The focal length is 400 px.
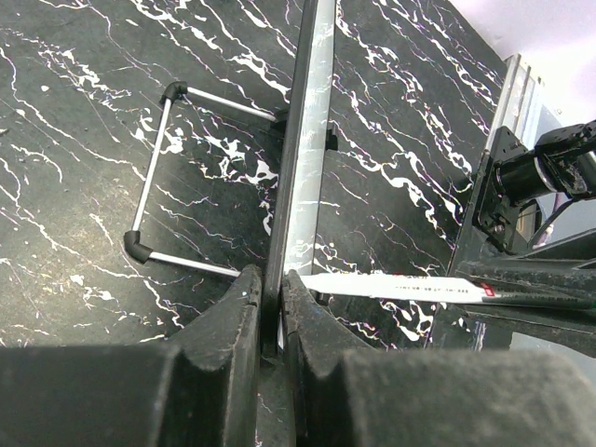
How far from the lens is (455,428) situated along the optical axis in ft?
0.098

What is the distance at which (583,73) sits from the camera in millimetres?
698

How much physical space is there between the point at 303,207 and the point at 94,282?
189 mm

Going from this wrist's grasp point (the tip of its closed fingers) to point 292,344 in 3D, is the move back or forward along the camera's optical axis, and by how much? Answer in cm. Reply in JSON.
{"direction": "back", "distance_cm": 6.9}

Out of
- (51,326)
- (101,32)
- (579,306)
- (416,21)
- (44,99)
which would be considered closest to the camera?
(579,306)

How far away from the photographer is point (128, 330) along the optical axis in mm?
275

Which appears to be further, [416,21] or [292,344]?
[416,21]

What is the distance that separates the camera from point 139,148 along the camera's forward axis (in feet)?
1.035

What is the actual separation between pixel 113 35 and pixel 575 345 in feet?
1.228

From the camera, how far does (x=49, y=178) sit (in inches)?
10.80

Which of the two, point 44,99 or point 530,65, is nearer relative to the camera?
point 44,99

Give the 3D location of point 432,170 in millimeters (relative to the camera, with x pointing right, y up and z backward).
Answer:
(166, 65, -508)

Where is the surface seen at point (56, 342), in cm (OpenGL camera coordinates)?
(-15.7, -7.7, -25.0)

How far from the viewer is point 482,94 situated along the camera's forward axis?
2.064 feet

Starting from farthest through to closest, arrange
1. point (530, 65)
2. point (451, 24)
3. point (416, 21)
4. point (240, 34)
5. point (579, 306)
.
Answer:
point (530, 65) > point (451, 24) > point (416, 21) > point (240, 34) > point (579, 306)

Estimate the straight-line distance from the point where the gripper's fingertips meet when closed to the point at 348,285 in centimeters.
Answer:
3.3

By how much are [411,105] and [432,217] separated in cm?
14.9

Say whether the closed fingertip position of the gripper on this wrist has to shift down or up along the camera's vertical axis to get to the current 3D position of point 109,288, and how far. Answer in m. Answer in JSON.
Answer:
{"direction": "down", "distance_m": 0.026}

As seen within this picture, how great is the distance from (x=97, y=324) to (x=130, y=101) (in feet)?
0.587

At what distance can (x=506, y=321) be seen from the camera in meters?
0.164

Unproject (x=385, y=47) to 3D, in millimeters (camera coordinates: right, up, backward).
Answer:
(112, 228, -529)

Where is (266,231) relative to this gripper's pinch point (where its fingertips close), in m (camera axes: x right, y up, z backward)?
(-0.018, 0.012, -0.209)

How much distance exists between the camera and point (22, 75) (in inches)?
11.16

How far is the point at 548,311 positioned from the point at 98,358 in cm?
17.7

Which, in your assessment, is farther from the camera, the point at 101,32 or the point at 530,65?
the point at 530,65

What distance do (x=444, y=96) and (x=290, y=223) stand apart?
51.0cm

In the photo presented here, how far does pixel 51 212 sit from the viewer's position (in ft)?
0.882
